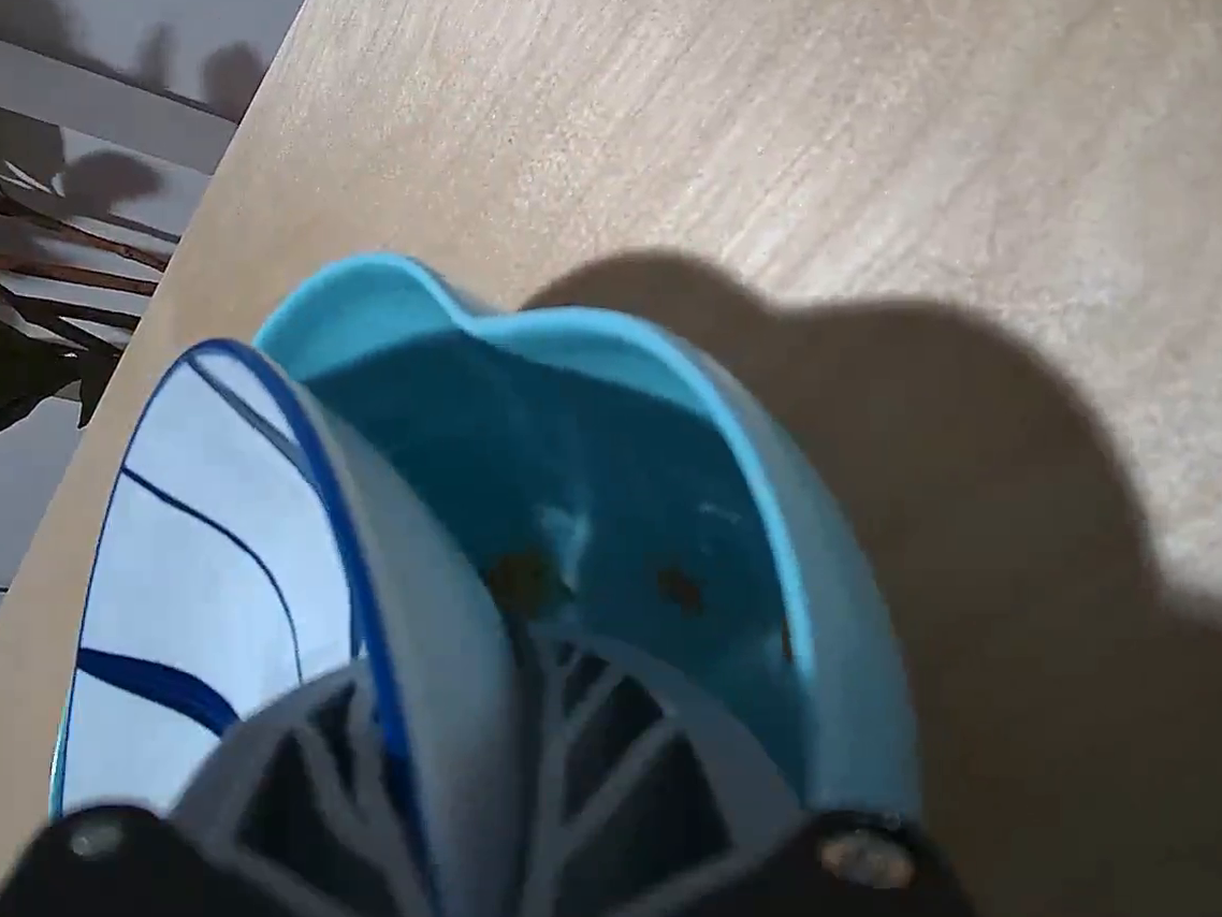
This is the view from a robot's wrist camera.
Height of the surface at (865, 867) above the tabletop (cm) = 5.6
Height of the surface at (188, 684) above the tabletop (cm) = 5.3
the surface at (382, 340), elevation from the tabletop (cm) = 5.1
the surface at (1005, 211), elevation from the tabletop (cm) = 0.0
